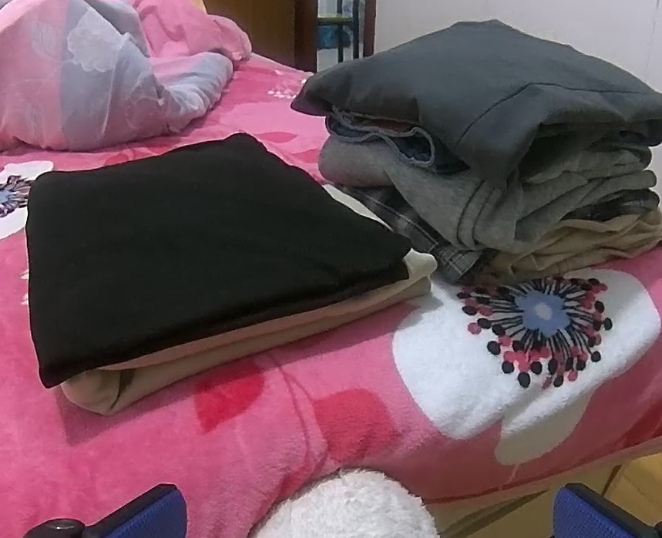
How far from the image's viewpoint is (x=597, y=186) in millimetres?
432

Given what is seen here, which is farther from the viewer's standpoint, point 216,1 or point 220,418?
point 216,1

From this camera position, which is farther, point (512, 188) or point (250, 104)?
point (250, 104)

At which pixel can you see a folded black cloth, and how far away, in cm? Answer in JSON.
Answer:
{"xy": [200, 244], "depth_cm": 36.0}

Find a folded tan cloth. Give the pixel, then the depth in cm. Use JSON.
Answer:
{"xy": [254, 341], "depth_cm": 33.8}

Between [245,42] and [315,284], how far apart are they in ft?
3.631

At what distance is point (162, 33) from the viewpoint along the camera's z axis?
1.013 m

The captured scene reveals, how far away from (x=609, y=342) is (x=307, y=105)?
336 mm

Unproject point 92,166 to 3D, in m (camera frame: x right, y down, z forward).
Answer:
(-0.311, -0.142, 0.698)

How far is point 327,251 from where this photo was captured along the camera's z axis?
1.160 feet

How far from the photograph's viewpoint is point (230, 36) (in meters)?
1.169

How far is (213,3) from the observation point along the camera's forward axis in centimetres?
239.8

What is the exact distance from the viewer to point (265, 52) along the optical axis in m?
2.799

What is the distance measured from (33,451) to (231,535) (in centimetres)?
12.4

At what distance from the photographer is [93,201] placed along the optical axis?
0.413m

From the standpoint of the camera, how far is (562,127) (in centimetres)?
33.6

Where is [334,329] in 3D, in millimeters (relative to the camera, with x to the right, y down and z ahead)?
(2, 39, 366)

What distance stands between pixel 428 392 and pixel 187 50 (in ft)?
3.021

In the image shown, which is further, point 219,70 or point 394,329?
point 219,70
